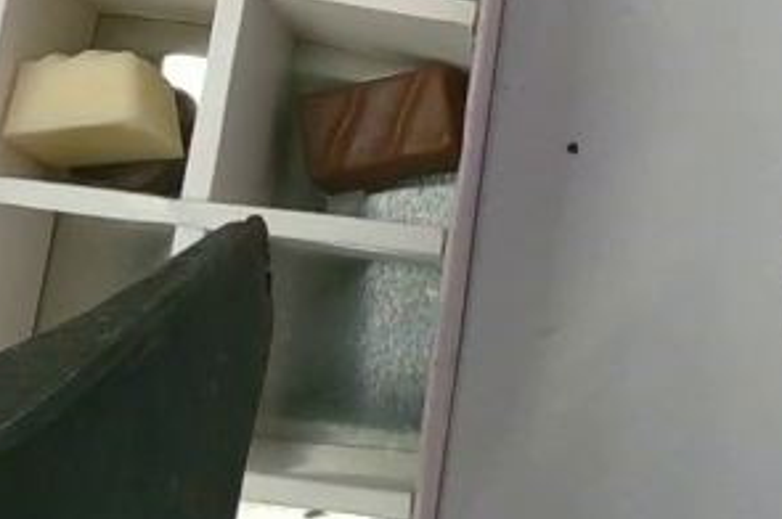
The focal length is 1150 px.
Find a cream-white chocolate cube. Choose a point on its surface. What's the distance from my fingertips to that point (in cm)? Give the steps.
Where the fingertips would meet: at (527, 244), depth ≈ 15.0 cm
Cream-white chocolate cube: at (88, 104), depth ≈ 21.3 cm
Ahead = object depth − fingertip depth = 21.3 − 15.0 = 6.3 cm
Right of the fingertips ≈ -8.3 cm
Down from the fingertips ≈ -1.9 cm
Total distance = √(ahead² + right² + down²) = √(6.3² + (-8.3)² + (-1.9)²) = 10.6 cm
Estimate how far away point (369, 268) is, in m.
0.250
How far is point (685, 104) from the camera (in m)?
0.263
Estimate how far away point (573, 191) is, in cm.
25.9
